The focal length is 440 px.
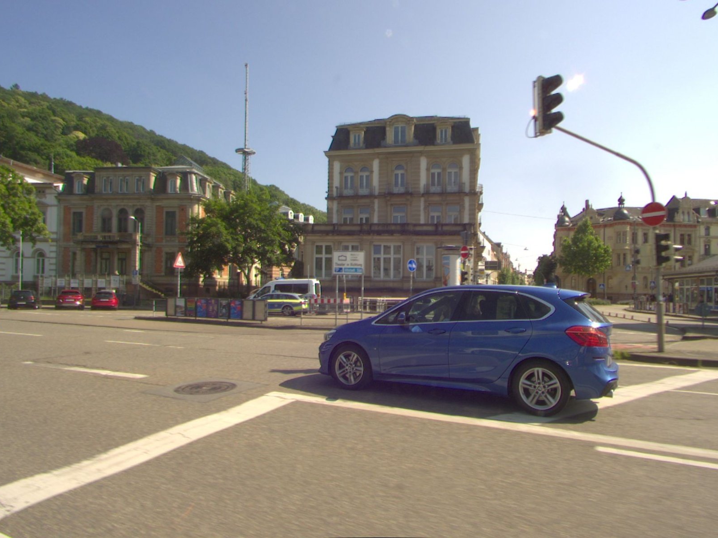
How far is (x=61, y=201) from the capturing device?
48.6 m

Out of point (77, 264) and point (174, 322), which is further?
point (77, 264)

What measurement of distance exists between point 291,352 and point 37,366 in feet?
16.6

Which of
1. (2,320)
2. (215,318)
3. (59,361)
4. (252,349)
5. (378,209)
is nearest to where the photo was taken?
(2,320)

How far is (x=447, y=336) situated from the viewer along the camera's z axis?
5.71 metres

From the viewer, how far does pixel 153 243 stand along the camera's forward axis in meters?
47.1

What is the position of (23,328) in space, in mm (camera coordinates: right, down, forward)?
(-11741, 2021, 15895)

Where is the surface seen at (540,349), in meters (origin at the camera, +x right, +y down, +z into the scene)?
(2.15, 0.92, 5.11)

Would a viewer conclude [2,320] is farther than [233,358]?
No

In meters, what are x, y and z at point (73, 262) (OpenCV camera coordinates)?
(-30.34, -0.62, 48.30)

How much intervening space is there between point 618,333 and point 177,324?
1786 centimetres

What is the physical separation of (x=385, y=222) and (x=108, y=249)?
1151 inches

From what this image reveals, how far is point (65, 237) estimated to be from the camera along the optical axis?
1910 inches

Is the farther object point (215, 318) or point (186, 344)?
point (215, 318)

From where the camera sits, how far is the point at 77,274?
158 feet

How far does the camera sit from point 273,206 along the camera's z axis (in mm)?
42672

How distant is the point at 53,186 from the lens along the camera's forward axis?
48.8 m

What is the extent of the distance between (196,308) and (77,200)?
35890 millimetres

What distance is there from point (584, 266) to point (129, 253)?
210 feet

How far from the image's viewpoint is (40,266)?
162 ft

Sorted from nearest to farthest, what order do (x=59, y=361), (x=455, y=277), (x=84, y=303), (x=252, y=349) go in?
1. (x=59, y=361)
2. (x=252, y=349)
3. (x=455, y=277)
4. (x=84, y=303)

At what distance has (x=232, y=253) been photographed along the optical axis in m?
38.3

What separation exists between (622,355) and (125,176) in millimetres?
51746
